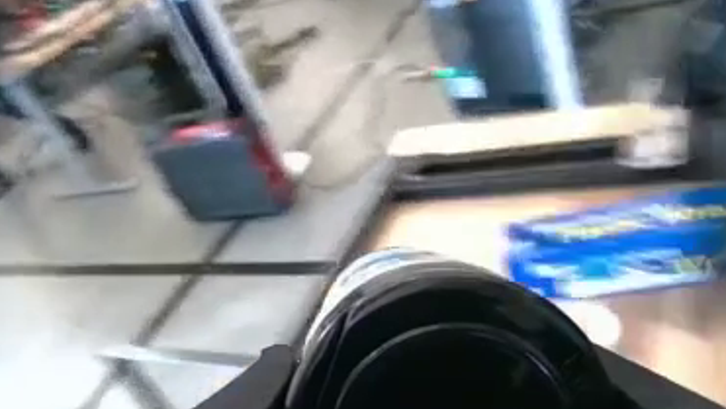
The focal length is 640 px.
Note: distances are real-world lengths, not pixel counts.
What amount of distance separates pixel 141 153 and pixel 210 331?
2014mm

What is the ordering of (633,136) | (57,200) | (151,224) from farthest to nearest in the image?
(57,200) > (151,224) > (633,136)

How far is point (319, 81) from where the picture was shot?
12.491ft

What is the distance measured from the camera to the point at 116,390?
81.87 inches

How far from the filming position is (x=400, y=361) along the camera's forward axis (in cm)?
8.5

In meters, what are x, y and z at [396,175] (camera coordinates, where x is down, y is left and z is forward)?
(-0.036, -0.043, 0.834)

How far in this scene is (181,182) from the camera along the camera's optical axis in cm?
275.4

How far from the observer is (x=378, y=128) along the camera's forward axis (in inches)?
117.72

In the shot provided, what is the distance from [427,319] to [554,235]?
1.632 feet

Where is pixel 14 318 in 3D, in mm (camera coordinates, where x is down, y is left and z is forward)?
(507, 1548, 2787)

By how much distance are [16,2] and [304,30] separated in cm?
187.7

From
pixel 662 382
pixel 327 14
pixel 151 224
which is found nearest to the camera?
pixel 662 382

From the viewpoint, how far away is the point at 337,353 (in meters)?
0.09

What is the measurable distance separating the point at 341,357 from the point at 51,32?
3.86 metres

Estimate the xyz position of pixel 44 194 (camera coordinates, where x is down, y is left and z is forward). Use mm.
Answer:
(-55, 1993, 3993)

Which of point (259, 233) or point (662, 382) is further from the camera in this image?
point (259, 233)

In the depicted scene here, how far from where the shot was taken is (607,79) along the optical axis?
2.42m

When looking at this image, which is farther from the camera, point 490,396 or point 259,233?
point 259,233

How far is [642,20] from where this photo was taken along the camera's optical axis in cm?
269.6

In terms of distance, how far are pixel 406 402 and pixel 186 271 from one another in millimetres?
2590

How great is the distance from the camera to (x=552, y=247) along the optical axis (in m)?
0.55

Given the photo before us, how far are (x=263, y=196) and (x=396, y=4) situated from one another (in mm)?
2369
